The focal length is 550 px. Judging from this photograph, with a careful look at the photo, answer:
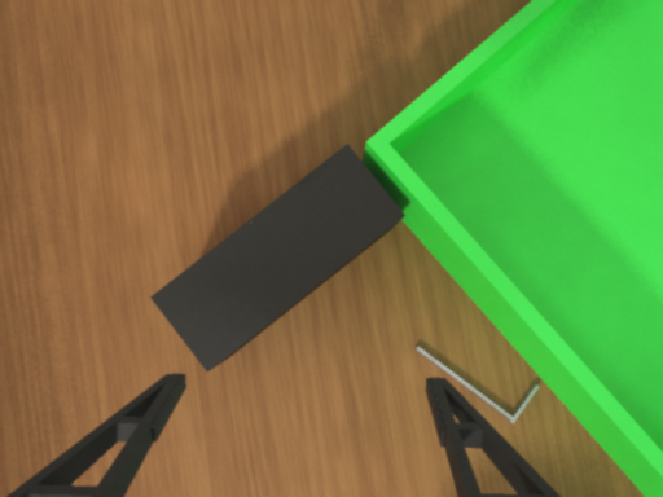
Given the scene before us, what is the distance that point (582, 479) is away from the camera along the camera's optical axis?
0.243m

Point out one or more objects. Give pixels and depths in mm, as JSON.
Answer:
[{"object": "hex key", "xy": [478, 391], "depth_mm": 244}, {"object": "block", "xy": [277, 258], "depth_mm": 205}]

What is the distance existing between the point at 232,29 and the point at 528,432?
0.750 feet

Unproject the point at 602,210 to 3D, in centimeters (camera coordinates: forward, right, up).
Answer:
(24.9, 12.2, 1.7)

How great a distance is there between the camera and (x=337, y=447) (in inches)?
9.64

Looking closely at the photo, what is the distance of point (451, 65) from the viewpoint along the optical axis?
0.844ft

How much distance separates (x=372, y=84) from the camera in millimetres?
257

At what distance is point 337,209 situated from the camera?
20.6 centimetres

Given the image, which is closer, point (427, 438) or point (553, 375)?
point (553, 375)

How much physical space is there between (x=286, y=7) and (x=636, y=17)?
162 millimetres

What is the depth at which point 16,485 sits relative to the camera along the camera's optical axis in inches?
9.61

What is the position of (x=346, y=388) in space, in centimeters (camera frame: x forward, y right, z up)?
(24.7, 0.7, -6.3)

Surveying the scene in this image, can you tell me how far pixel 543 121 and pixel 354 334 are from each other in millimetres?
130

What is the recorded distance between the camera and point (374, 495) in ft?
0.798

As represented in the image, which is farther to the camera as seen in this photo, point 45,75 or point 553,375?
point 45,75

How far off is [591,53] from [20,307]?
0.935 feet

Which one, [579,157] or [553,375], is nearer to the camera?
[553,375]

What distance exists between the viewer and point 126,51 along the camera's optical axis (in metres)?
0.258
